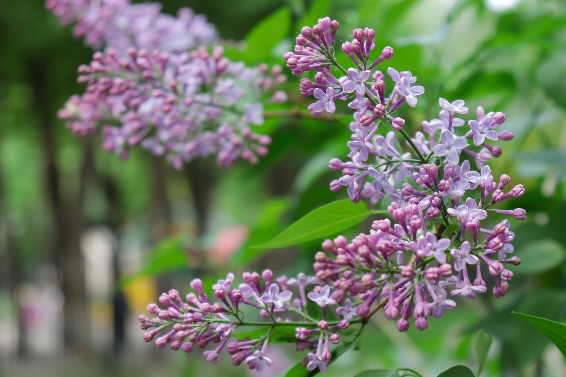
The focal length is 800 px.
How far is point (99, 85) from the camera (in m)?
0.451
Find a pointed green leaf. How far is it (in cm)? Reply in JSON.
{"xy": [320, 223], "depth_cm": 33.7}
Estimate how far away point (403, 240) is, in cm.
30.9
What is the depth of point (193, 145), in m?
0.457
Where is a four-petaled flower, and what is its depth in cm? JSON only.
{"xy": [450, 146], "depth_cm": 31.6}
